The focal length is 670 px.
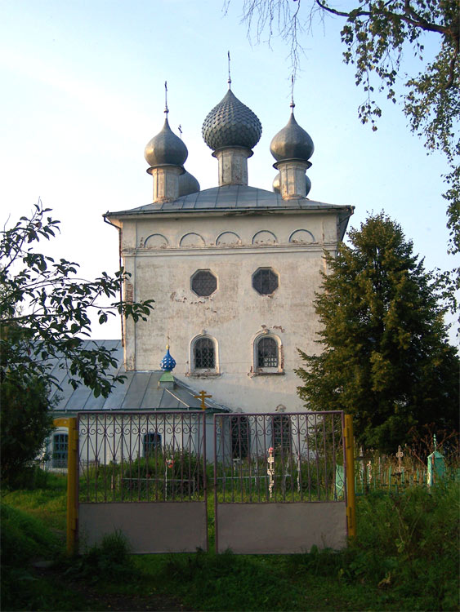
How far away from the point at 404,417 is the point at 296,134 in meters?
10.2

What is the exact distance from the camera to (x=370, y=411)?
1456 centimetres

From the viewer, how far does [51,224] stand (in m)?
6.27

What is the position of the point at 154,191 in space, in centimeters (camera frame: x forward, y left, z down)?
(2075, 234, -354)

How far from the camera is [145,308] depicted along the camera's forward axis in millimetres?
6211

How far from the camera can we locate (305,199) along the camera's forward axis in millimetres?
20062

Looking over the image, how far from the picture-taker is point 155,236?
63.0ft

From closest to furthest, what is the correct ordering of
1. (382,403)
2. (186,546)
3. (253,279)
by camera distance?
(186,546)
(382,403)
(253,279)

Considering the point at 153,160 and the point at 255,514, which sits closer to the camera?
the point at 255,514

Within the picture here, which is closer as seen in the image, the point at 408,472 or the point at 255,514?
the point at 255,514

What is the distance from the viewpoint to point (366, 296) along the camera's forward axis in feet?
48.5

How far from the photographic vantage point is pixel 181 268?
62.1 ft

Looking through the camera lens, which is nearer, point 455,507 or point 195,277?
point 455,507

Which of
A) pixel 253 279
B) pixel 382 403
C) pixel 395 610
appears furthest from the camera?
pixel 253 279

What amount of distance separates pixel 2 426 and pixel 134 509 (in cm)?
149

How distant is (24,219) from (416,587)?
4.70 metres

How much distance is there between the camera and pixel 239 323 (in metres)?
18.5

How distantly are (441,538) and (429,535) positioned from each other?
105 millimetres

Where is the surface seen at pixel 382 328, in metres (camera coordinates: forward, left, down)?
(14.94, -3.39, 0.50)

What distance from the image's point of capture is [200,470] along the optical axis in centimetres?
949

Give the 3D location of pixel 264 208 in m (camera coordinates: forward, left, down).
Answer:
(18.81, -0.96, -2.73)

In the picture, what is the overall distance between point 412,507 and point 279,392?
11.7m

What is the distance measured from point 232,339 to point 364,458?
26.6 ft
